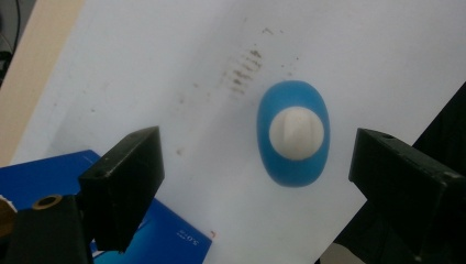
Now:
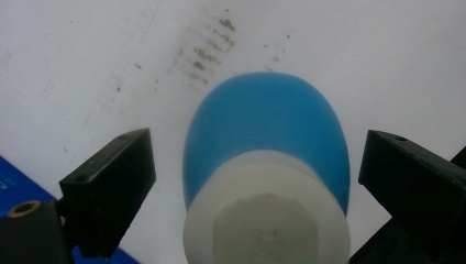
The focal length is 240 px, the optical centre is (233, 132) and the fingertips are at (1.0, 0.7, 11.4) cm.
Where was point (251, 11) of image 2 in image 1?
[271, 44]
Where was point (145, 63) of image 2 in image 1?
[200, 83]
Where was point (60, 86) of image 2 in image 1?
[141, 102]
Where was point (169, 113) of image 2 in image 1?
[218, 116]
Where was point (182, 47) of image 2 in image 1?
[226, 70]
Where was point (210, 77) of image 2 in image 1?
[245, 89]
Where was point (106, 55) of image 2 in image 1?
[173, 79]
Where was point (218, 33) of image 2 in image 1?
[249, 60]
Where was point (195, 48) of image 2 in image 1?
[234, 71]
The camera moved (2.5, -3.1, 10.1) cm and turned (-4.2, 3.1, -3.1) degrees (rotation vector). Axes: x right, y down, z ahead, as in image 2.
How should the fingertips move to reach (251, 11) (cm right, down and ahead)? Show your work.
Match in image 1: (271, 44)
Lens distortion: small
Corrected for the turn = (271, 44) rotated by (4.2, -3.1, 3.1) degrees = (264, 26)
Parallax in y = 26 − 11 = 15 px
Pixels from centre = 26 − 132 = -106 px
Depth = (focal length × move down − pixels from centre × move ahead) ÷ parallax = (240 × (-3.1) − (-106) × 10.1) ÷ 15 = (-744 − (-1070.6)) ÷ 15 = 326.6 ÷ 15 = 21.8 cm
Right of the camera = (x − centre x) × depth ÷ focal length = (251 − 233) × 21.8 ÷ 240 = 1.6 cm
Down from the camera = (y − centre y) × depth ÷ focal length = (11 − 132) × 21.8 ÷ 240 = -11.0 cm
From the fingertips = (right, down, depth) − fingertips = (1.6, -11.0, 21.8) − (1.0, 0.7, 11.4) = (0.6, -11.7, 10.4) cm
Between the fingers? no
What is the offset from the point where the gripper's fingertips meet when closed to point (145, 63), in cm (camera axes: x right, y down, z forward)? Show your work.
Match in image 1: (200, 83)
Lens distortion: small
Corrected for the turn = (200, 83) rotated by (4.2, -3.1, 3.1) degrees = (189, 62)
Parallax in x = 189 − 145 = 44 px
Pixels from centre = 189 − 233 = -44 px
Depth = (focal length × move right − pixels from centre × move ahead) ÷ parallax = (240 × 2.5 − (-44) × 10.1) ÷ 44 = (600 − (-444.4)) ÷ 44 = 1044.4 ÷ 44 = 23.7 cm
Right of the camera = (x − centre x) × depth ÷ focal length = (145 − 233) × 23.7 ÷ 240 = -8.7 cm
Down from the camera = (y − centre y) × depth ÷ focal length = (63 − 132) × 23.7 ÷ 240 = -6.8 cm
From the fingertips = (right, down, depth) − fingertips = (-8.7, -6.8, 23.7) − (1.0, 0.7, 11.4) = (-9.7, -7.5, 12.3) cm
Between the fingers? no
